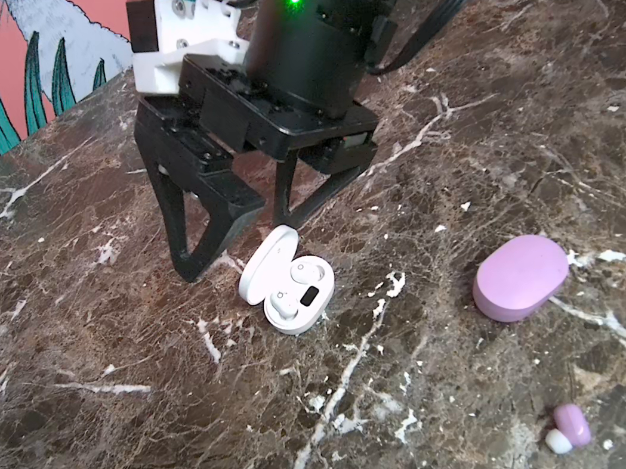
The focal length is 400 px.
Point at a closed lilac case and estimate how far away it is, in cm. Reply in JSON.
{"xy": [520, 277], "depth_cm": 25.3}
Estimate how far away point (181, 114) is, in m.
0.18
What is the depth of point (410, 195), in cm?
33.3
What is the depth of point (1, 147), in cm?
51.7
